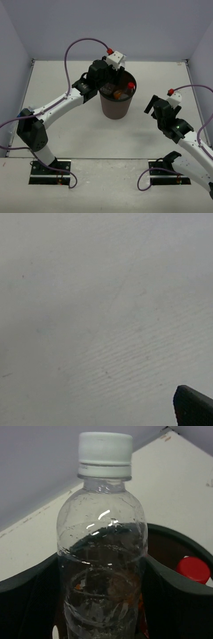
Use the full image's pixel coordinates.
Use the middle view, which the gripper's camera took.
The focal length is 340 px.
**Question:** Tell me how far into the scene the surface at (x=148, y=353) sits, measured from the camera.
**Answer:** It's about 30.8 cm away.

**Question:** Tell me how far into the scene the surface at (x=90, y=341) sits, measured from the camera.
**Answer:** It's about 31.8 cm away.

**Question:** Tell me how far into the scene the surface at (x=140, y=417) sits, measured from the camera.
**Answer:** It's about 29.6 cm away.

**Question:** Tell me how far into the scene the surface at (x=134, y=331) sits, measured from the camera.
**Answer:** It's about 31.5 cm away.

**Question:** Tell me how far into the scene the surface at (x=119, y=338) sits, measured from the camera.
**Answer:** It's about 31.5 cm away.

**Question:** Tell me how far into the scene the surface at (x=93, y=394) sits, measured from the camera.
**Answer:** It's about 30.6 cm away.

